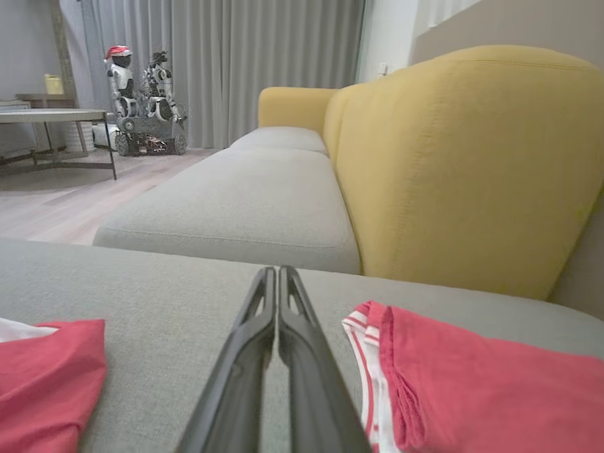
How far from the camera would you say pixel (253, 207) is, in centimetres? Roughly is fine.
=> ~68 centimetres
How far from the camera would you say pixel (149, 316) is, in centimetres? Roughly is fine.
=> ~28 centimetres
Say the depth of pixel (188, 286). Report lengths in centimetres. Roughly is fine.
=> ~35 centimetres
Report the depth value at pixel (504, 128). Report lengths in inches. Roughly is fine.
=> ~18 inches
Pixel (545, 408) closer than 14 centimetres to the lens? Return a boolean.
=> False
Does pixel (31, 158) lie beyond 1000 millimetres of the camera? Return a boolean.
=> True
